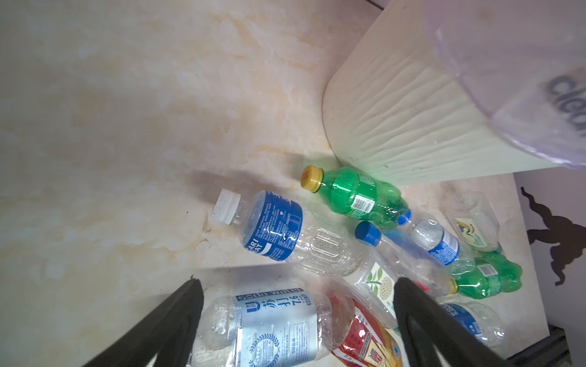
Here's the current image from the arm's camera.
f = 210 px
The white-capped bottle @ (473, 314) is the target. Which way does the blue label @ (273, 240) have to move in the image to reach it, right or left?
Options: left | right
right
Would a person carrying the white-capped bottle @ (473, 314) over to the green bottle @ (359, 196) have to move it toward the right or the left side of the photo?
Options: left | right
left
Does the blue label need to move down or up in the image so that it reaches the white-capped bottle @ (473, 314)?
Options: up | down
down
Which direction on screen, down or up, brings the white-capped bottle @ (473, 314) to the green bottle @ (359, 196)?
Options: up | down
up
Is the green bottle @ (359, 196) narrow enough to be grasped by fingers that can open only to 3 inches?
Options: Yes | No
Yes
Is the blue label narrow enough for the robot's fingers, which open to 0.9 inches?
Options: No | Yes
No
